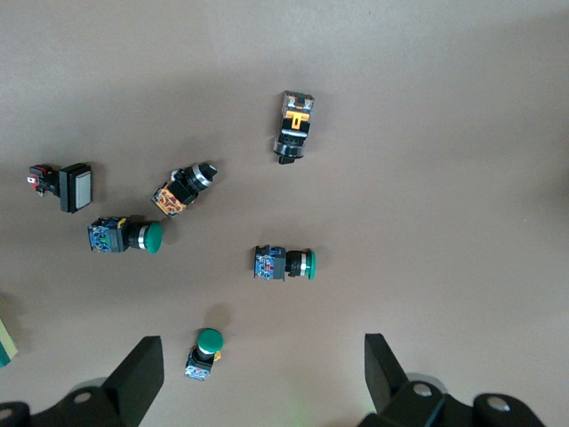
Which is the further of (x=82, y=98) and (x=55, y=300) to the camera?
(x=55, y=300)

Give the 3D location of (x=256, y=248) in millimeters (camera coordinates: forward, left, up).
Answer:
(452, 39, -44)

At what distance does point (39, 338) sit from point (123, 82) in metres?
0.398

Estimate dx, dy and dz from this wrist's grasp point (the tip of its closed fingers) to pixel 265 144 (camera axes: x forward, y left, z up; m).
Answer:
(0.233, 0.014, 0.141)

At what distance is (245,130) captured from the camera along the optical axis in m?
0.389

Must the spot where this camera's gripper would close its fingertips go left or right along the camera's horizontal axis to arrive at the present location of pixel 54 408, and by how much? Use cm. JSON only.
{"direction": "left", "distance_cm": 5.8}

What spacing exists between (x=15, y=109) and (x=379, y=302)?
509 mm

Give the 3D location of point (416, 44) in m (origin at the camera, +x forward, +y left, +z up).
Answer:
(0.361, -0.137, 0.180)

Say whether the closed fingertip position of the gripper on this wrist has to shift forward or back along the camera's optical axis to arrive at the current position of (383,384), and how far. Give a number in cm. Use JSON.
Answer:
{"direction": "back", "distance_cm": 4.5}

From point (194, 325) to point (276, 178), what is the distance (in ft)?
0.841

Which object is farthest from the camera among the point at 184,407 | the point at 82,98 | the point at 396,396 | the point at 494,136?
the point at 184,407

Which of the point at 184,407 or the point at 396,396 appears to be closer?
the point at 396,396

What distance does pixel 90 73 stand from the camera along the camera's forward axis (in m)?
0.355

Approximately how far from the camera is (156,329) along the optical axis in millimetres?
504

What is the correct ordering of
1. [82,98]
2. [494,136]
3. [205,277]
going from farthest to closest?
[205,277]
[494,136]
[82,98]

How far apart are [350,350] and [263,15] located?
47.5 centimetres

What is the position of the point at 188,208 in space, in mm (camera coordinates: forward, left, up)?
(425, 122, 8)

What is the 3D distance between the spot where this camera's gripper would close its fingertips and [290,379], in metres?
0.450

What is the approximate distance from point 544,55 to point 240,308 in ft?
1.575

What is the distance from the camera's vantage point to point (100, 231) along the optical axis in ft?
1.325

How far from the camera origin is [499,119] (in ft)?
1.307

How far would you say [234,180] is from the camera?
16.26 inches

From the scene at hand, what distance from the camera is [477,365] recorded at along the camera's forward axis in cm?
57.2

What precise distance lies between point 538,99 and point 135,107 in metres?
0.454

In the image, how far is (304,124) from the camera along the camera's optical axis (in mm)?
358

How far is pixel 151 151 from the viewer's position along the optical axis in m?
0.393
